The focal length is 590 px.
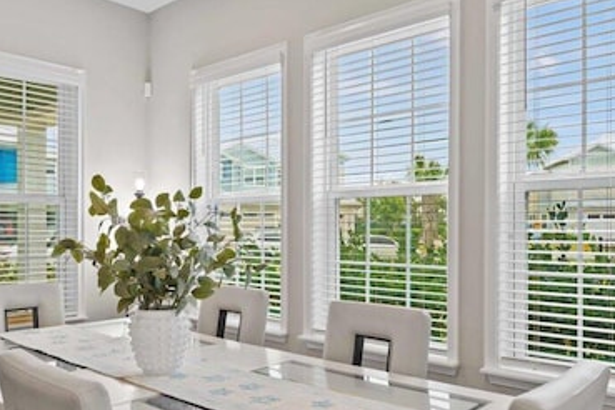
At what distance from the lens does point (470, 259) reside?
2814 millimetres

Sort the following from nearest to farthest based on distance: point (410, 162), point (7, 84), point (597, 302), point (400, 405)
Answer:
point (400, 405) < point (597, 302) < point (410, 162) < point (7, 84)

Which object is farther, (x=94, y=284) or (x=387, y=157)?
(x=94, y=284)

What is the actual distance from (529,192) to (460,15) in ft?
2.96

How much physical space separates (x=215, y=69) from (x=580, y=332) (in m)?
2.80

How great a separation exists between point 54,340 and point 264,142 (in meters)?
1.92

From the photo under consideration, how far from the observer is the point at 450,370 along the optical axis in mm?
2830

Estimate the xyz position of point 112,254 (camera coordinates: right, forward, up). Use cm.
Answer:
(-63, 188, -16)

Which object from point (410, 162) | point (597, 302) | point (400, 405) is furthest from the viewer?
point (410, 162)

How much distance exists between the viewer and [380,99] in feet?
10.6

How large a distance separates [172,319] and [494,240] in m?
1.55

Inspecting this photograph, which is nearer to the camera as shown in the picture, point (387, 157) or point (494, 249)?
point (494, 249)

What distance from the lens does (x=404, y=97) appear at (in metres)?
3.15

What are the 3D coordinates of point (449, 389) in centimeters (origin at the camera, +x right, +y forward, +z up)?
(42, 179, -56)

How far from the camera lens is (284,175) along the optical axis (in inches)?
144

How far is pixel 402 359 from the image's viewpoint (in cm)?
209

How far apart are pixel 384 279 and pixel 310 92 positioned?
118 centimetres

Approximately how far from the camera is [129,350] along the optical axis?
2.25 m

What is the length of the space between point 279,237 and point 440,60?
144 cm

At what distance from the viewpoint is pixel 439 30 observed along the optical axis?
302cm

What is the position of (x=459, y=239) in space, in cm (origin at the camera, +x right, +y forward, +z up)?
(72, 285, -17)

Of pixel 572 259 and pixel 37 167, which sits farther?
pixel 37 167

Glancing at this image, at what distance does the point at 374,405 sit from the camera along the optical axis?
1.59m
